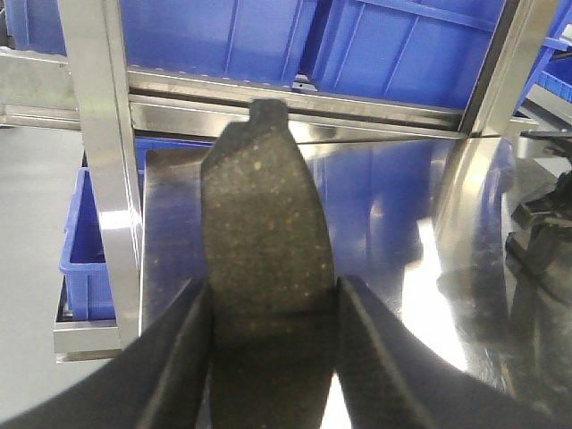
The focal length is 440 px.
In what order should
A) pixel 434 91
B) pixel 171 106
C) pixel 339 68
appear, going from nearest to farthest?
1. pixel 171 106
2. pixel 339 68
3. pixel 434 91

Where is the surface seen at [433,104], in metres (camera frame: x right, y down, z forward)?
(0.297, -0.170, 0.823)

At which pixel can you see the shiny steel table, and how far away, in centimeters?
(384, 206), 57.5 centimeters

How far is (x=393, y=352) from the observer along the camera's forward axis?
0.081m

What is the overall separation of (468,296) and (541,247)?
11.6 centimetres

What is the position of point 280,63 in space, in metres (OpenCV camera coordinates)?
(0.010, -0.224, 0.753)

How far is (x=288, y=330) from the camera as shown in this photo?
113 mm

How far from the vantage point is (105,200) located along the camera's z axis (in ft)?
2.151

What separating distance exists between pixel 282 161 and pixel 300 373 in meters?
0.056

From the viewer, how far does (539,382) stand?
14.82 inches

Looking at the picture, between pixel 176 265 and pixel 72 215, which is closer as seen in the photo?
pixel 176 265

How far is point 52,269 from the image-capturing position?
4.959 ft

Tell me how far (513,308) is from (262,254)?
0.425 metres

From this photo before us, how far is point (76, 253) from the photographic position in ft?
2.893

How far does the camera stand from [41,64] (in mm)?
570

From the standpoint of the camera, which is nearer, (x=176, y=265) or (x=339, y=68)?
(x=176, y=265)

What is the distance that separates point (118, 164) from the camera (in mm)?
626

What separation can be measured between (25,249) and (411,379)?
1777mm
